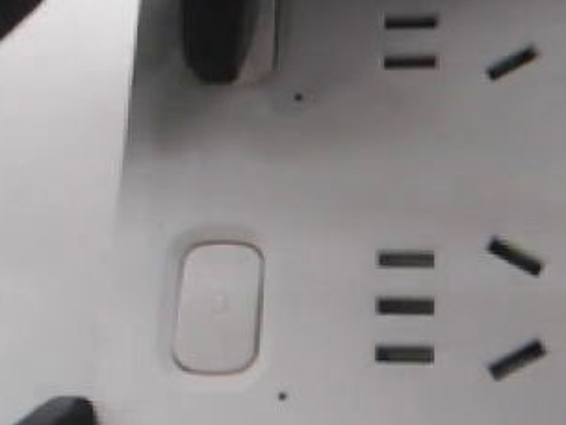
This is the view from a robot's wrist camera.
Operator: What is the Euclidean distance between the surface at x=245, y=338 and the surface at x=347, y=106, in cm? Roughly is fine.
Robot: 3 cm
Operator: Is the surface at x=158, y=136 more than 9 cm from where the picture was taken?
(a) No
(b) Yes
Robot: b
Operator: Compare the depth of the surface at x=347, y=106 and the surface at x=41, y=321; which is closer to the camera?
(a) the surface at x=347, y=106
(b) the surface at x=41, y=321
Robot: a
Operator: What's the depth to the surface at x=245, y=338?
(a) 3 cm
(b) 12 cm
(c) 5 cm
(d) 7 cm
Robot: b
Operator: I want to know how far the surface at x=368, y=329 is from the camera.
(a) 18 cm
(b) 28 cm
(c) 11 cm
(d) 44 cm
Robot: c
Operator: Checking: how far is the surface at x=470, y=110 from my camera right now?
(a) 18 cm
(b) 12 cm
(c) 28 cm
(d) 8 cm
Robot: b
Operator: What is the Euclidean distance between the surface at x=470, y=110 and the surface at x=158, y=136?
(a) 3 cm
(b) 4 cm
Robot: b
